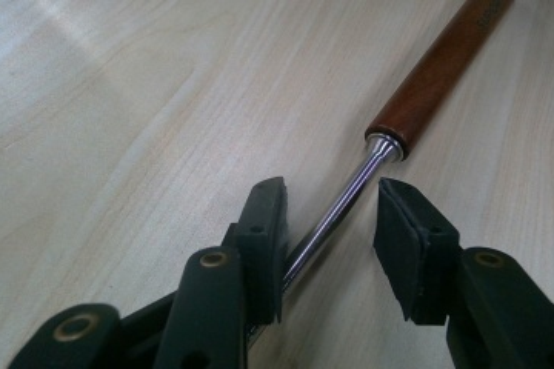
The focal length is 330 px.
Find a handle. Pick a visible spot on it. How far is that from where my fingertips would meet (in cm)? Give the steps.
Where the fingertips would meet: at (329, 203), depth ≈ 11.2 cm
Handle: at (403, 119), depth ≈ 10.8 cm
Forward = object depth − fingertip depth = 10.8 − 11.2 = -0.4 cm
Right of the fingertips ≈ 2.4 cm
Down from the fingertips ≈ -2.8 cm
Straight-line distance = √(forward² + right² + down²) = √((-0.4)² + 2.4² + (-2.8)²) = 3.7 cm
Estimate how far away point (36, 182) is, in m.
0.108
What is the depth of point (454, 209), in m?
0.123
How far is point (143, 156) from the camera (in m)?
0.116
